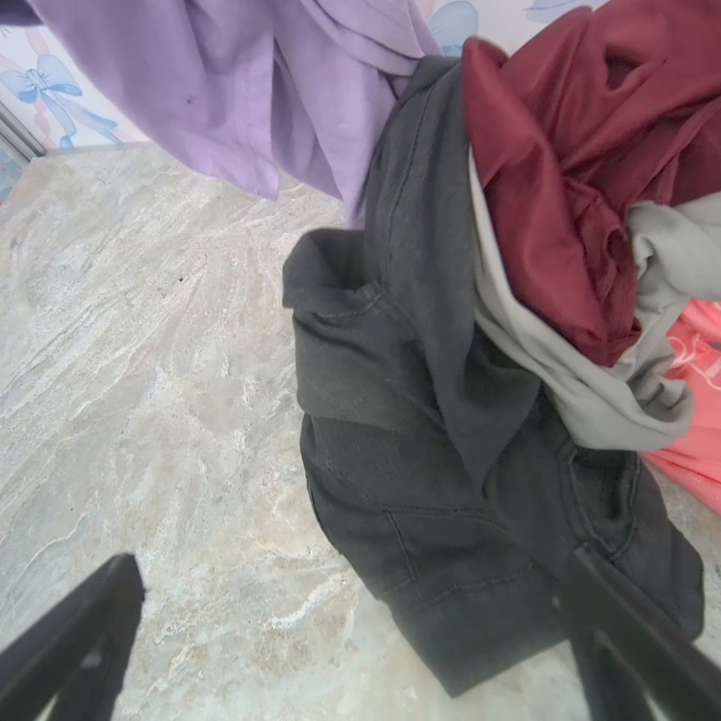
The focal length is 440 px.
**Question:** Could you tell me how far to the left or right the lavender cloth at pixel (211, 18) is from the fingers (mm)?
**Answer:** 52 mm left

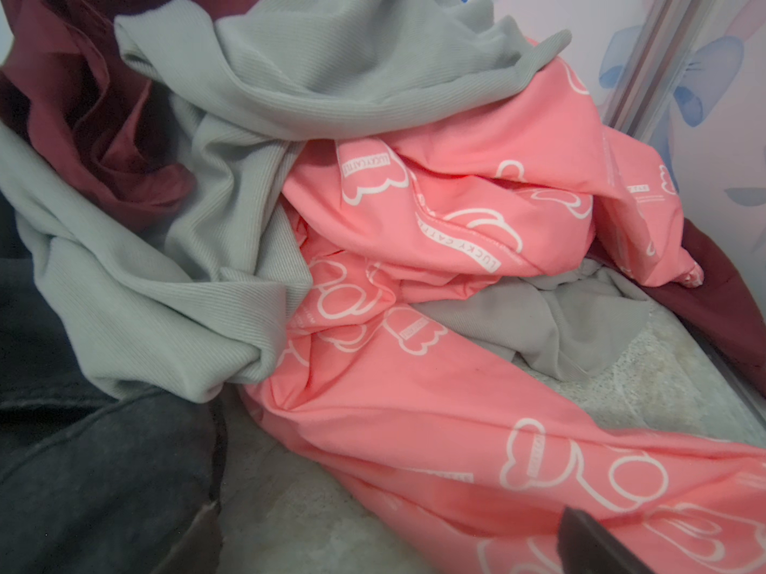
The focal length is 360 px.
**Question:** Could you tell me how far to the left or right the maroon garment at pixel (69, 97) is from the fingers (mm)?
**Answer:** 110 mm left

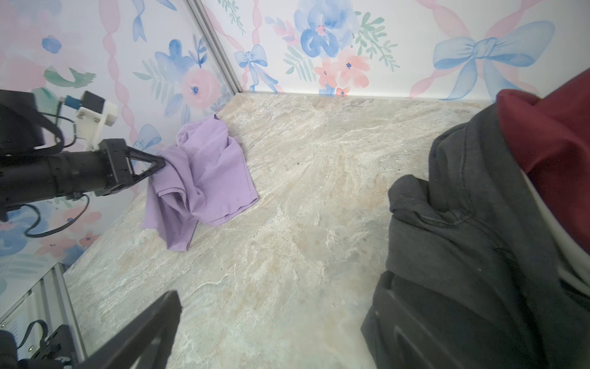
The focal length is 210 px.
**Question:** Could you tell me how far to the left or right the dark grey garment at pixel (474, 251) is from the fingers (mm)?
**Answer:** 164 mm right

